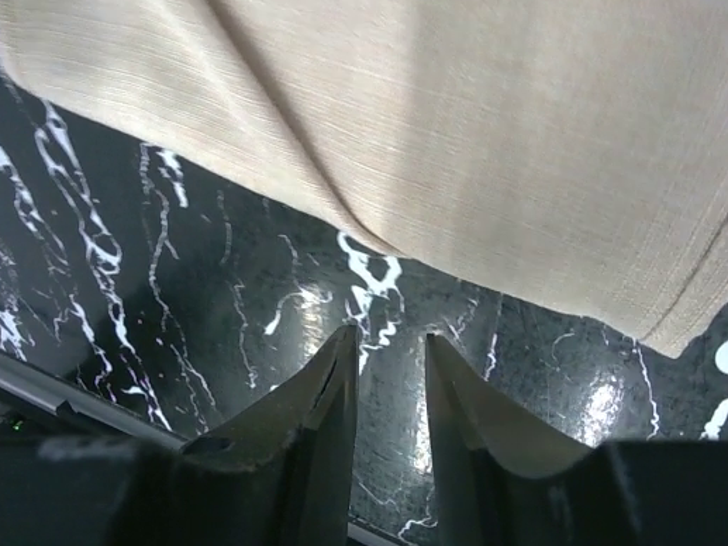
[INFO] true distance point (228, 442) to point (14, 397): 18.1 inches
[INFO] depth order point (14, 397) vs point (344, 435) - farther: Point (14, 397)
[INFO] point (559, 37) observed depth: 5.5 inches
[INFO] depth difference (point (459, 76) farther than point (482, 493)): 3.8 inches
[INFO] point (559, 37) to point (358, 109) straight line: 2.5 inches
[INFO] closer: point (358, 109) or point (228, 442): Point (228, 442)
